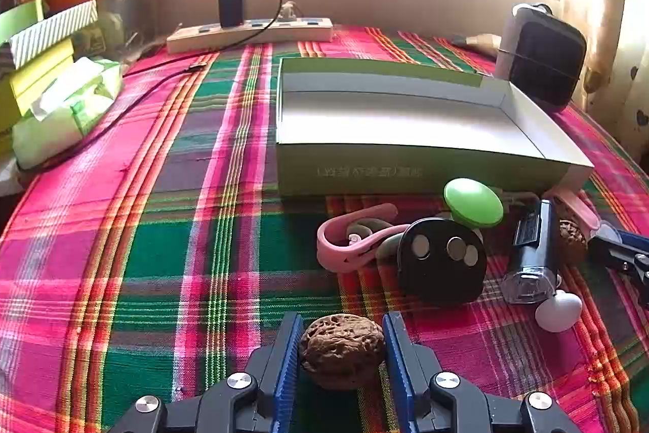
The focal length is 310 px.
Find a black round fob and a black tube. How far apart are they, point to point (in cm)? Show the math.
Black round fob: pixel (441, 260), depth ≈ 13.6 cm
Black tube: pixel (534, 251), depth ≈ 13.4 cm
Difference in the image plane ≈ 5.1 cm
Depth difference = 13.6 − 13.4 = 0.2 cm
Total distance = √(difference in the image plane² + depth difference²) = √(5.1² + 0.2²) = 5.1 cm
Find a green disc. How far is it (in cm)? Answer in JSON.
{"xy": [472, 202], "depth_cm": 14.4}
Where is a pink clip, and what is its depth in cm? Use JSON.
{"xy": [345, 259], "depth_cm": 13.8}
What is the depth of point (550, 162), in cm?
17.4
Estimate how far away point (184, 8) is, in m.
0.436
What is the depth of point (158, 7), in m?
0.411
